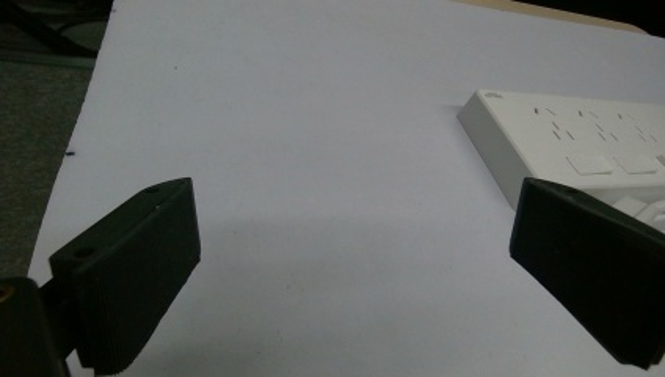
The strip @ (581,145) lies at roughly 22.3 cm from the camera.
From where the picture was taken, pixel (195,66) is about 21.4 cm away.
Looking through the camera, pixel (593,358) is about 16.2 cm away.
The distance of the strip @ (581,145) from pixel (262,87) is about 21.2 cm.
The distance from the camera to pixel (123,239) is 6.4 cm.
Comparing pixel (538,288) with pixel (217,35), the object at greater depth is pixel (217,35).
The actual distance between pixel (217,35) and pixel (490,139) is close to 20.0 cm.
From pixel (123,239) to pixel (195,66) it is 18.0 cm.
